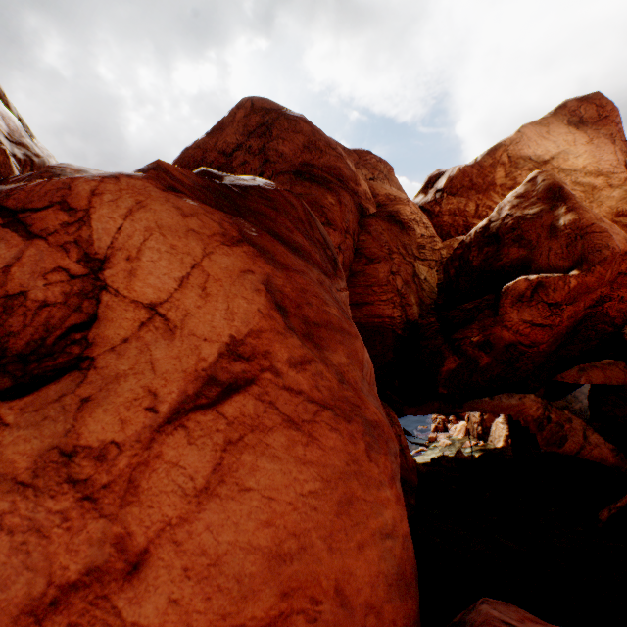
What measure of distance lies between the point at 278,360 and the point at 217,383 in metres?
1.50

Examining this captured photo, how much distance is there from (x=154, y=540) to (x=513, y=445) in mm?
23612

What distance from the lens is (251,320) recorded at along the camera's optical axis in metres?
7.68

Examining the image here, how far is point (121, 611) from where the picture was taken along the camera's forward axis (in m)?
4.45

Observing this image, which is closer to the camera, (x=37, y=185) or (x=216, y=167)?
(x=37, y=185)

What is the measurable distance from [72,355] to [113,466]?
8.77 feet

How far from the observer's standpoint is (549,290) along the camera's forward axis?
1575cm

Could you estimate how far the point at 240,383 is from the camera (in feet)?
23.0

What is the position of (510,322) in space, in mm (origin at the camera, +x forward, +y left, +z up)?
(16297, -10262, -484)

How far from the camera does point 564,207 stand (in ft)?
55.6

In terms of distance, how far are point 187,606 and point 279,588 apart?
1.58 m

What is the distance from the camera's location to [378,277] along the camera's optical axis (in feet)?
74.0

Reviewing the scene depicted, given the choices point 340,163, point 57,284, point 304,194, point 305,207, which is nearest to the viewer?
point 57,284

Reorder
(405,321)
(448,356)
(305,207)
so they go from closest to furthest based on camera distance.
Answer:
1. (305,207)
2. (448,356)
3. (405,321)

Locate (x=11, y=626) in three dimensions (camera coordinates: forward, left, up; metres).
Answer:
(3.99, 3.84, -3.98)

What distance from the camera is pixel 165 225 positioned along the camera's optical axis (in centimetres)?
811

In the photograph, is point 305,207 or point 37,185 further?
point 305,207

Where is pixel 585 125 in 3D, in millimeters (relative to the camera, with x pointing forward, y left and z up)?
(30344, -26314, 18159)

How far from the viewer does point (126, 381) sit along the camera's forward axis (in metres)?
6.23

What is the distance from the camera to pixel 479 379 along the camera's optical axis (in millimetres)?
18500

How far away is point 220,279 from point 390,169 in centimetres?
3604

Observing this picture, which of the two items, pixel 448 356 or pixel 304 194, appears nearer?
pixel 448 356

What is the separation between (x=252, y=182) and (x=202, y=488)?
12.0 meters
